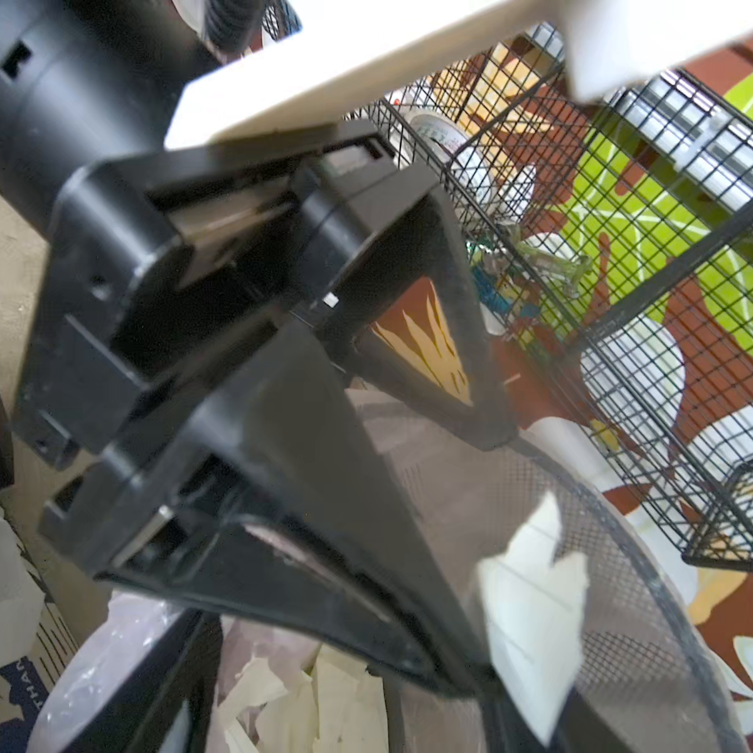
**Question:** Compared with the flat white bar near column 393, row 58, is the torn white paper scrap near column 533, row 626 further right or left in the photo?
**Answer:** right

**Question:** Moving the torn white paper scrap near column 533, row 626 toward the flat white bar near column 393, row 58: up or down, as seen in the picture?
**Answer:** up

